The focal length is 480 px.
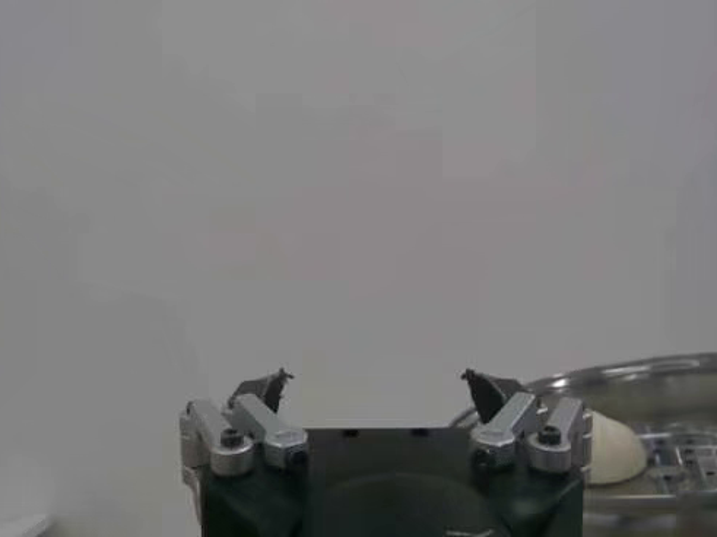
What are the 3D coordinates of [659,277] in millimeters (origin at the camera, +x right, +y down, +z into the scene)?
(427, 14, 683)

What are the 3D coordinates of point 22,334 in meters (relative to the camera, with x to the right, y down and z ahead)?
(-0.488, 0.097, 0.685)

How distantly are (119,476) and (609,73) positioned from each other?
3.027 ft

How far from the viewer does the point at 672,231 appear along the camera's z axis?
685mm

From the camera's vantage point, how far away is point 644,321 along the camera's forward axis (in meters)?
0.681

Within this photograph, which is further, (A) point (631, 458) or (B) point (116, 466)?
(B) point (116, 466)

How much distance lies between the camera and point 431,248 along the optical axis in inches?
27.20

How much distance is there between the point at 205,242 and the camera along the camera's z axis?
0.692 m

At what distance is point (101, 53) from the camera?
679mm

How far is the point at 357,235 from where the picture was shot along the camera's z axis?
69.5cm

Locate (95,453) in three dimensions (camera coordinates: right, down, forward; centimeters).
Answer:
(-38.6, 27.1, 69.2)

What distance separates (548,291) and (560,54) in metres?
0.342

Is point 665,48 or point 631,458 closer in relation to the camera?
point 631,458

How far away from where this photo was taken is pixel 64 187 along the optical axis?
682 millimetres

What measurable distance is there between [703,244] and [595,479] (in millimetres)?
458

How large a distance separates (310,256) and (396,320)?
15.5cm

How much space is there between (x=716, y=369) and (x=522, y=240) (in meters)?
0.304

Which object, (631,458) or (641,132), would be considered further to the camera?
(641,132)

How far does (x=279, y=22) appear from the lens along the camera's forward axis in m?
0.691

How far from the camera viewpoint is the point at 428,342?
69.0cm

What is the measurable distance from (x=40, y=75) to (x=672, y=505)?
0.846 m
